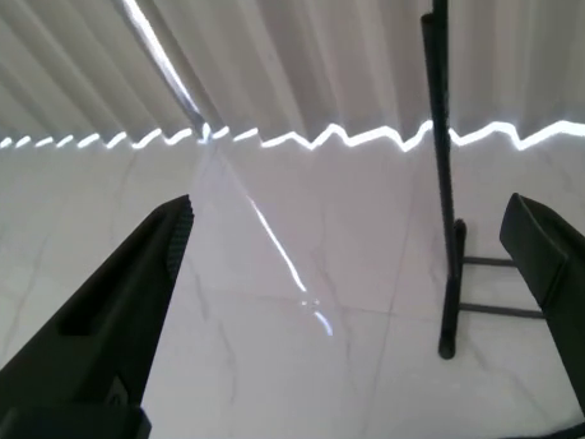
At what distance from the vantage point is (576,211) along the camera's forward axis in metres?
1.10

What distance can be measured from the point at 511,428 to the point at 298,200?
0.90 m

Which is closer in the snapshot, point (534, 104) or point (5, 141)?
point (534, 104)

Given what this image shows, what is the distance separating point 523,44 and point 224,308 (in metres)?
1.19

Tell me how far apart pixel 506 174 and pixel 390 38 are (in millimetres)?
558

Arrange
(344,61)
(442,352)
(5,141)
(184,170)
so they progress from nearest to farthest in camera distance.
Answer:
(442,352) < (344,61) < (184,170) < (5,141)

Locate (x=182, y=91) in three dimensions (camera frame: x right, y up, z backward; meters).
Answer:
(-0.442, 0.524, -1.717)

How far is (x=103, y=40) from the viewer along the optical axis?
1.64 metres

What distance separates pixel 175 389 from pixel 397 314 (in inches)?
24.93

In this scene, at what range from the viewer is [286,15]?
133.7 cm

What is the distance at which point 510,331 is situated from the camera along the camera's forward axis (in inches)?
37.78

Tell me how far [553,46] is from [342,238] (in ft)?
2.76

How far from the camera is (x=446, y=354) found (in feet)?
3.15

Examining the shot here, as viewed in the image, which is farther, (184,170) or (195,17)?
(184,170)

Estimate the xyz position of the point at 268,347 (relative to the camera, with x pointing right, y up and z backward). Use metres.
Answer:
(-0.062, -0.351, -1.134)

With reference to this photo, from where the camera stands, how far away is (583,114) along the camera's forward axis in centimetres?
126.6

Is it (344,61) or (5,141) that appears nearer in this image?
(344,61)

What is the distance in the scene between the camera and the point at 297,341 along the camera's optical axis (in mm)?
1119

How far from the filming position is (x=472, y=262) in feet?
3.62

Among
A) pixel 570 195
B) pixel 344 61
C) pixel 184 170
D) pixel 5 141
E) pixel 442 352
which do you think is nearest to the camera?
pixel 442 352

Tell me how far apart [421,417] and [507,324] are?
30.7cm

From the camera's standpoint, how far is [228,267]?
4.443ft

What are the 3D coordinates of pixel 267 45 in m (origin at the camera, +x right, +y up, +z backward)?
(-0.083, 0.603, -1.437)
